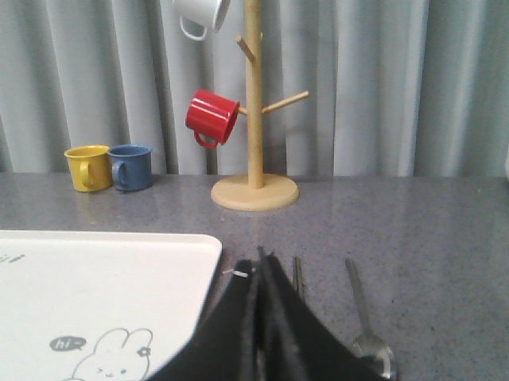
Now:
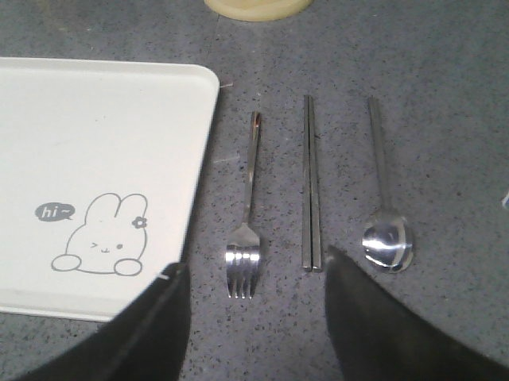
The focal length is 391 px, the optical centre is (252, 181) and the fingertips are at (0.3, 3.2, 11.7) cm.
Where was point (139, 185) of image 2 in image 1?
[147, 322]
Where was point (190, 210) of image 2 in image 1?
[190, 341]
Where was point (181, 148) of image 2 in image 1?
[186, 293]
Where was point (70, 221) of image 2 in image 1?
[80, 351]
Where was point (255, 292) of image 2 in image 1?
out of view
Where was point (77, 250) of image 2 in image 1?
[83, 375]
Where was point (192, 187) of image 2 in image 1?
[193, 323]
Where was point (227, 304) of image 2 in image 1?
out of view
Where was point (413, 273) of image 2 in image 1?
out of view
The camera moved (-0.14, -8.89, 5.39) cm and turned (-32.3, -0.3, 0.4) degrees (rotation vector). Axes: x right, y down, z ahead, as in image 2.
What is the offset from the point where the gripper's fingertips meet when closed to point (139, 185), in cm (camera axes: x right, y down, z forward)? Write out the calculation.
In image 1: (147, 322)
Lens distortion: small
With the camera's turn undone = (147, 322) rotated by (32.3, 0.3, -0.4) degrees = (153, 95)
Disparity in y = 95 - 185 = -90 px
Pixels from centre = 95 - 181 = -86 px
Depth = (focal length · move down - pixels from centre · move ahead) / disparity = (391 · (-8.89) - (-86) · 5.39) / (-90) = (-3475.99 - (-463.54)) / (-90) = -3012.45 / (-90) = 33.5 cm
Right of the camera = (x - centre x) · depth / focal length = (139 - 252) · 33.5 / 391 = -9.7 cm
Down from the camera = (y - centre y) · depth / focal length = (185 - 181) · 33.5 / 391 = 0.3 cm
Offset = (right, down, depth) - fingertips = (-9.7, 0.3, 33.5) - (0.3, 3.2, 11.7) = (-10.0, -2.9, 21.8) cm
Between the fingers? no
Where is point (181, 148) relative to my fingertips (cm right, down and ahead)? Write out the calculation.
In image 1: (186, 293)
Lens distortion: small
With the camera's turn undone = (186, 293) rotated by (32.3, 0.3, -0.4) degrees = (188, 67)
Disparity in y = 67 - 148 = -81 px
Pixels from centre = 67 - 181 = -114 px
Depth = (focal length · move down - pixels from centre · move ahead) / disparity = (391 · (-8.89) - (-114) · 5.39) / (-81) = (-3475.99 - (-614.46)) / (-81) = -2861.53 / (-81) = 35.3 cm
Right of the camera = (x - centre x) · depth / focal length = (181 - 252) · 35.3 / 391 = -6.4 cm
Down from the camera = (y - centre y) · depth / focal length = (148 - 181) · 35.3 / 391 = -3.0 cm
Offset = (right, down, depth) - fingertips = (-6.4, -3.0, 35.3) - (0.3, 3.2, 11.7) = (-6.7, -6.2, 23.6) cm
Between the fingers? no
